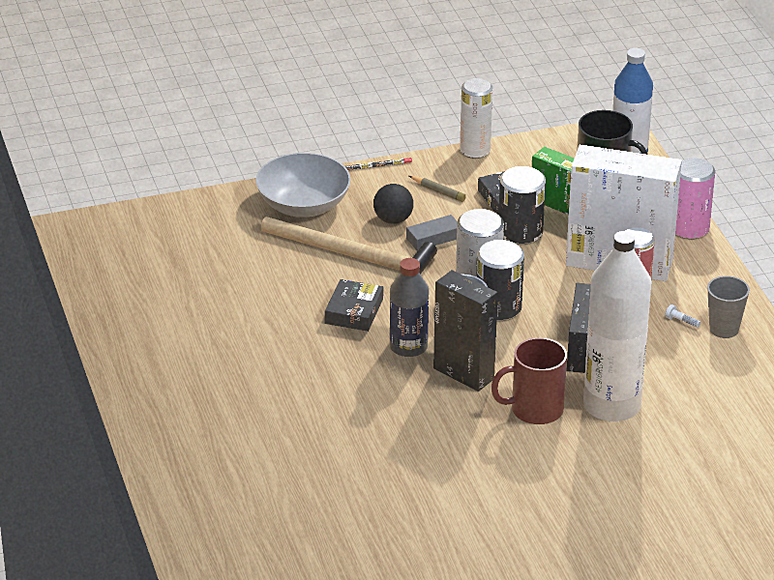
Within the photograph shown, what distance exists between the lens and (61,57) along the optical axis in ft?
21.182

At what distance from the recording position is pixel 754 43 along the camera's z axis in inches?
257.00

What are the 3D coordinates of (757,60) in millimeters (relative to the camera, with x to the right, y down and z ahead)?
(896, -557, 6465)

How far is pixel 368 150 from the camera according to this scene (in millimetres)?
6147

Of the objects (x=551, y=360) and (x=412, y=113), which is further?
(x=412, y=113)

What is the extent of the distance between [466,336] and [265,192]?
1.899ft

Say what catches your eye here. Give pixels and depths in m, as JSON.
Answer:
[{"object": "can", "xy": [502, 275], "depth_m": 4.145}, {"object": "cup", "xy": [727, 304], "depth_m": 4.122}]

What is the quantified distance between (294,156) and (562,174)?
17.91 inches

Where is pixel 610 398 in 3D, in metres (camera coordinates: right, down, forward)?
(0.334, 0.162, 3.984)

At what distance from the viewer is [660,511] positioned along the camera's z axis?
385.0 cm

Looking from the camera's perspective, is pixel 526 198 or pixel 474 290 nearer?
pixel 474 290

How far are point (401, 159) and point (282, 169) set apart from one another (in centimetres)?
21.2

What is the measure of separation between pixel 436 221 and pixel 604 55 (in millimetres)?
2197

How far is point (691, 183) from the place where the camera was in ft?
14.140

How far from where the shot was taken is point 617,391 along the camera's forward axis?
13.040ft

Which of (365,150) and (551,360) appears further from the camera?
(365,150)

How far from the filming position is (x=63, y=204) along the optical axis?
19.582 feet

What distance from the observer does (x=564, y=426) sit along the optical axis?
4.000 m
